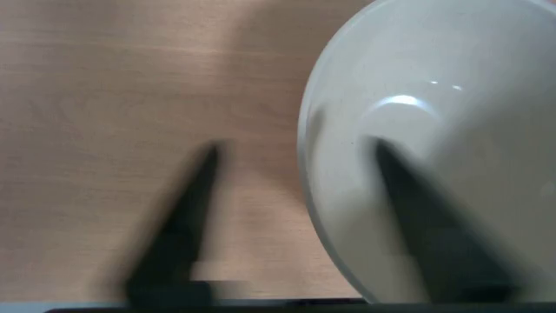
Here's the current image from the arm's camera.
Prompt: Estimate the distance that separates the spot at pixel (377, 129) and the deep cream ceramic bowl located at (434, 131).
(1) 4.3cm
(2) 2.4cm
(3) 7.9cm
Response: 1

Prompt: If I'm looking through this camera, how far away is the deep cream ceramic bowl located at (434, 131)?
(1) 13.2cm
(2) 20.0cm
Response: 2

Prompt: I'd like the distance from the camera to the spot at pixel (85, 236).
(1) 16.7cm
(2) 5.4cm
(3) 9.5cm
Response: 1

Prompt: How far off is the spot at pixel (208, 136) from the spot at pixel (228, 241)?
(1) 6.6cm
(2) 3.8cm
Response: 1

